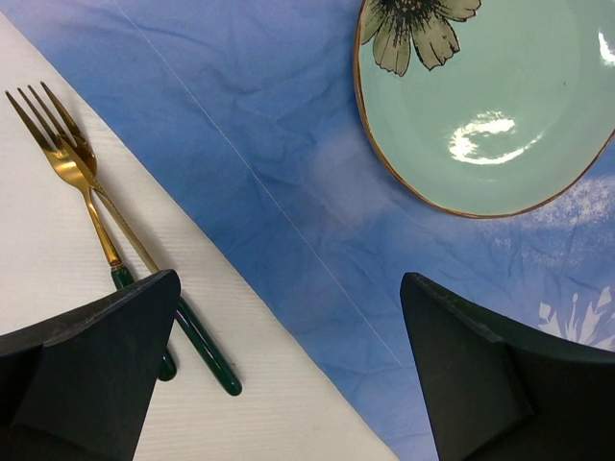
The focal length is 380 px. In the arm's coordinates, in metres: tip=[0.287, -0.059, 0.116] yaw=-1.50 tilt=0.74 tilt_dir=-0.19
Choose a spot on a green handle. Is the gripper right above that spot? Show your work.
Green handle: pixel (120, 276)
Going straight down, the gripper lands at: (261, 236)
Error right in the picture ≈ -0.087 m
Error up in the picture ≈ -0.021 m
Picture right, in the arm's axes = (cos(yaw), sin(yaw)) = (cos(-1.50), sin(-1.50)) = (0.071, -0.997)
Picture up, in the arm's axes = (-sin(yaw), cos(yaw)) = (0.997, 0.071)
Move = error right × picture right + error up × picture up = -0.087 × (0.071, -0.997) + (-0.021) × (0.997, 0.071) = (-0.027, 0.085) m
New position = tip + move = (0.287, -0.059) + (-0.027, 0.085) = (0.260, 0.026) m
Distance to move = √((-0.027)² + 0.085²) = 0.089 m
Lined up (within 0.02 m)? 0.089 ≥ 0.02, so no
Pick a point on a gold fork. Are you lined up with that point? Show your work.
Gold fork: pixel (67, 163)
Going straight down, the gripper lands at: (261, 236)
Error right in the picture ≈ -0.110 m
Error up in the picture ≈ 0.047 m
Picture right, in the arm's axes = (cos(yaw), sin(yaw)) = (cos(-1.50), sin(-1.50)) = (0.071, -0.997)
Picture up, in the arm's axes = (-sin(yaw), cos(yaw)) = (0.997, 0.071)
Move = error right × picture right + error up × picture up = -0.110 × (0.071, -0.997) + 0.047 × (0.997, 0.071) = (0.039, 0.113) m
New position = tip + move = (0.287, -0.059) + (0.039, 0.113) = (0.326, 0.054) m
Distance to move = √(0.039² + 0.113²) = 0.120 m
Lined up (within 0.02 m)? 0.120 ≥ 0.02, so no
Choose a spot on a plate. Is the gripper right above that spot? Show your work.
Plate: pixel (485, 98)
Going straight down, the gripper lands at: (261, 236)
Error right in the picture ≈ 0.151 m
Error up in the picture ≈ 0.091 m
Picture right, in the arm's axes = (cos(yaw), sin(yaw)) = (cos(-1.50), sin(-1.50)) = (0.071, -0.997)
Picture up, in the arm's axes = (-sin(yaw), cos(yaw)) = (0.997, 0.071)
Move = error right × picture right + error up × picture up = 0.151 × (0.071, -0.997) + 0.091 × (0.997, 0.071) = (0.101, -0.144) m
New position = tip + move = (0.287, -0.059) + (0.101, -0.144) = (0.388, -0.203) m
Distance to move = √(0.101² + (-0.144)²) = 0.176 m
Lined up (within 0.02 m)? 0.176 ≥ 0.02, so no
